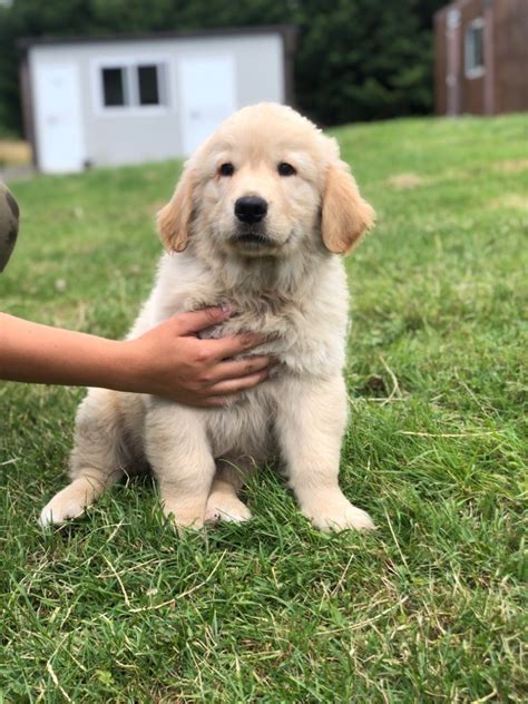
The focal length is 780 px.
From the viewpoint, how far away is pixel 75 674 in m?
1.45

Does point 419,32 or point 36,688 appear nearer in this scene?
point 36,688

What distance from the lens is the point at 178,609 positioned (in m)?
1.61

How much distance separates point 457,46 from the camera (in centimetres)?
2042

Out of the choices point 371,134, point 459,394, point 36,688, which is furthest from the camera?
point 371,134

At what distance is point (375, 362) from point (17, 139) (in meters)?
33.4

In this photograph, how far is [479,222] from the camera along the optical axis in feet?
16.2

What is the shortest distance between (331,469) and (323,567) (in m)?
0.31

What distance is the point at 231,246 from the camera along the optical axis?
202cm

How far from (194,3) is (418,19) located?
31.9 ft

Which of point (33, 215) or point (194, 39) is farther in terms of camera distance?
point (194, 39)

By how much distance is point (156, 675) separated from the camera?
1.45 m

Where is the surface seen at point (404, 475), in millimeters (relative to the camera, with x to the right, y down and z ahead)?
(364, 318, 2004)

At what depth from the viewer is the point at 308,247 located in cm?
212

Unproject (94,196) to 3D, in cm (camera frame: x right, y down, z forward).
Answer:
(-220, -201, 1005)

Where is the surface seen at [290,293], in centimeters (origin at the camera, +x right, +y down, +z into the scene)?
(7, -16, 207)

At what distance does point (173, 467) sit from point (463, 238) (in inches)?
119

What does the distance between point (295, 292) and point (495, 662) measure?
3.44ft

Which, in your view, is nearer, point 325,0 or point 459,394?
point 459,394

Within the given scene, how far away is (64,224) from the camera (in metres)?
7.87

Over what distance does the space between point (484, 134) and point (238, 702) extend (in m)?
9.82

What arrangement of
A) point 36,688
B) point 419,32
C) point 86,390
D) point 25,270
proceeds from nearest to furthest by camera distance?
1. point 36,688
2. point 86,390
3. point 25,270
4. point 419,32

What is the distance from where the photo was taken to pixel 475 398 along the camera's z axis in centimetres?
237
